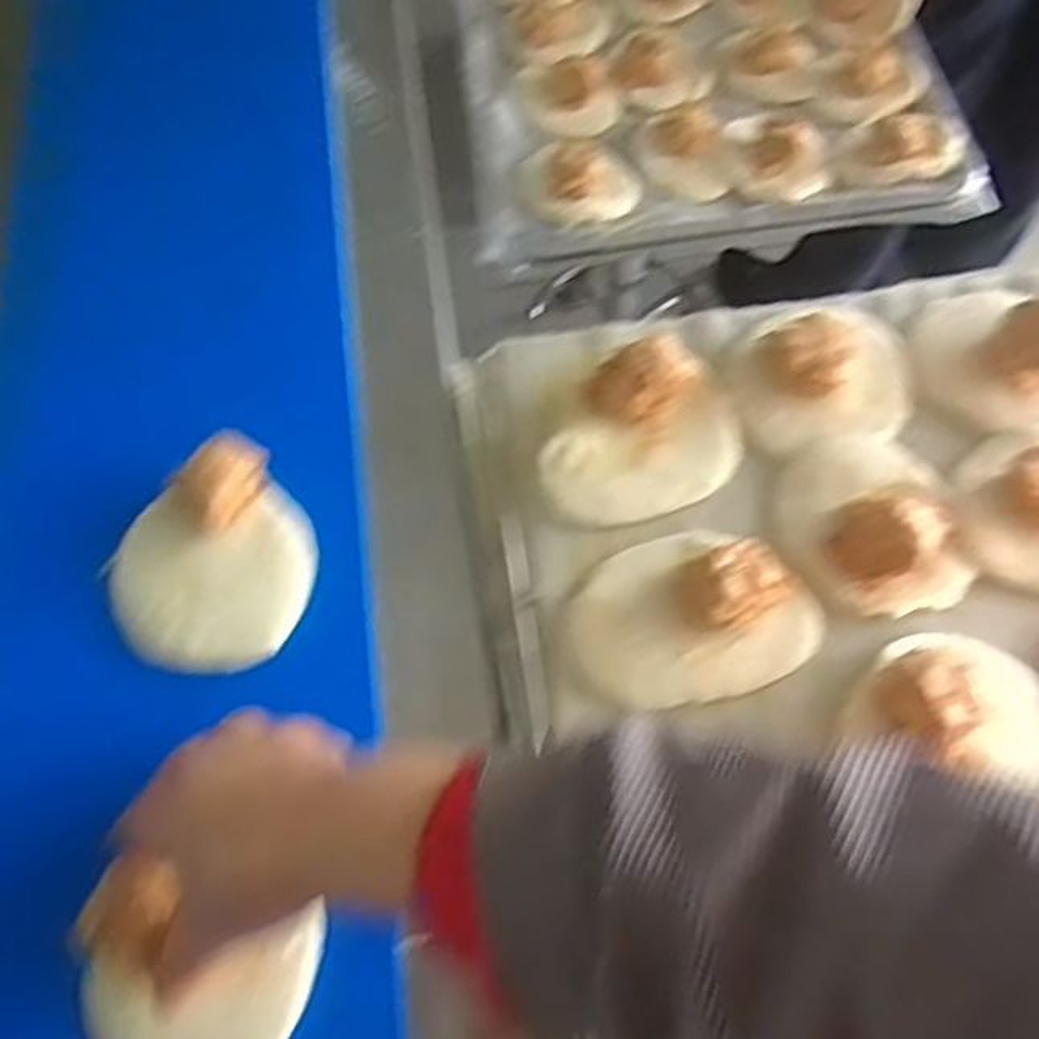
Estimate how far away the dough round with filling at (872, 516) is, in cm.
45.8
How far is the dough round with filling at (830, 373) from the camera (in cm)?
50.0
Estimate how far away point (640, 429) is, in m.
0.467
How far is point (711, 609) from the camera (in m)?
0.422
